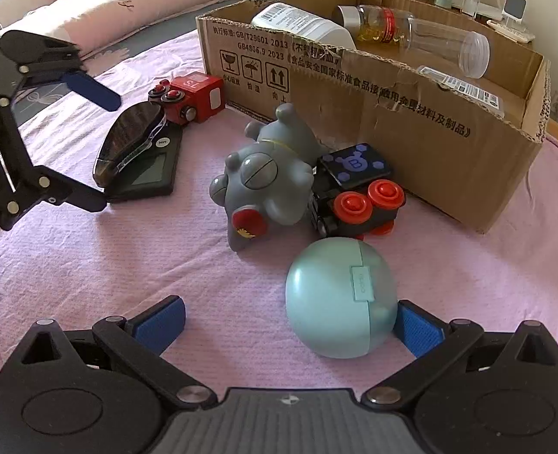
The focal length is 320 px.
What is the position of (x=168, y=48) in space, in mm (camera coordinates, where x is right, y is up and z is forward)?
(-142, 226, 347)

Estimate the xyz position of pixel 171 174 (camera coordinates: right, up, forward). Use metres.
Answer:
(-0.068, 0.033, 0.195)

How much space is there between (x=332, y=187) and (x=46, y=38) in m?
0.247

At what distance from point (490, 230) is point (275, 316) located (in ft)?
0.476

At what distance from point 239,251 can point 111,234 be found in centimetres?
8.2

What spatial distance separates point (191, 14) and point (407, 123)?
75.2 cm

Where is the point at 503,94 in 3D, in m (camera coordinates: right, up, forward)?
(0.243, 0.145, 0.266)

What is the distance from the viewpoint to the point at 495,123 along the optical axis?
12.0 centimetres

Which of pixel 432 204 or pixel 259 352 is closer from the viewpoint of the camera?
pixel 259 352

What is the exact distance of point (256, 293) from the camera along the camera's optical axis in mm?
156

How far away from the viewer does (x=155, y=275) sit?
0.532 ft

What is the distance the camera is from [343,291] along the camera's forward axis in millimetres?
123

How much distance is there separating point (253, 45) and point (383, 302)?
0.177 metres

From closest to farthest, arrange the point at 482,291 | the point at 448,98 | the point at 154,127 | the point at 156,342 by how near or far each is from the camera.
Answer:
the point at 156,342 < the point at 448,98 < the point at 482,291 < the point at 154,127

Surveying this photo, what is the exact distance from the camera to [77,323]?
0.472ft

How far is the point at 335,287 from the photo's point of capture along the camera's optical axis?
124mm

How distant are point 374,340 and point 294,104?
0.156 metres

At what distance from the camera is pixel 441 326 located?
3.68 inches

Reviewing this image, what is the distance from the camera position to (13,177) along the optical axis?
0.131 m

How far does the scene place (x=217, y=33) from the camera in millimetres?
205

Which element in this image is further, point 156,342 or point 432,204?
point 432,204

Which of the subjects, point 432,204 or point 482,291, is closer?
point 482,291

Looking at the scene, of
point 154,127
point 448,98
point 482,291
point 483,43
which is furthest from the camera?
point 483,43
